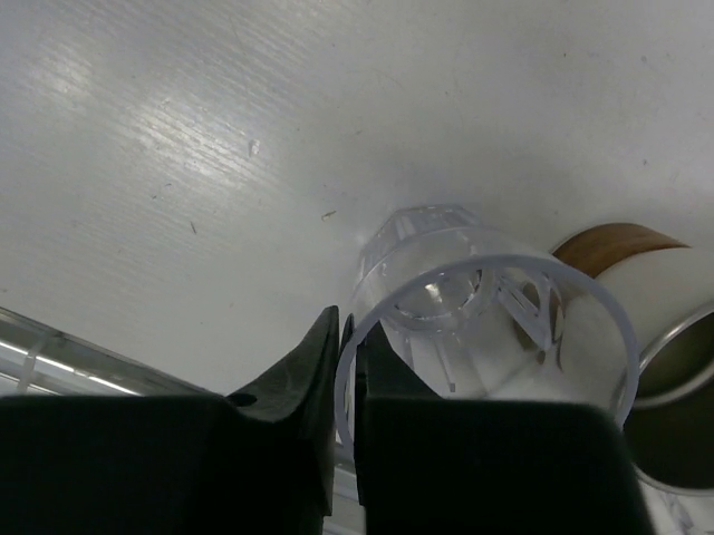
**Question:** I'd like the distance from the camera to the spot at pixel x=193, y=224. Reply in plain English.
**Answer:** Depth: 187 mm.

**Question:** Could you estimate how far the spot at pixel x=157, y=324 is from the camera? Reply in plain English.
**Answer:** It's 204 mm away.

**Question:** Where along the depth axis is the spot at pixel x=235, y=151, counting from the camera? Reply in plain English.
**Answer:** Looks like 177 mm.

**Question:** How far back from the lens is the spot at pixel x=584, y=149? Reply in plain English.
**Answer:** It's 183 mm away.

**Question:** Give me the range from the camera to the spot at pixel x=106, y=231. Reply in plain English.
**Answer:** 186 mm.

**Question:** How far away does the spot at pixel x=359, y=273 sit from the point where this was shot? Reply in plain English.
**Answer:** Approximately 198 mm.

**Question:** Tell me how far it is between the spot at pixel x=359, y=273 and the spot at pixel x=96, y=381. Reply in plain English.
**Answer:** Just about 138 mm.

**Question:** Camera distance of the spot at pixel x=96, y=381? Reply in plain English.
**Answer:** The depth is 209 mm.

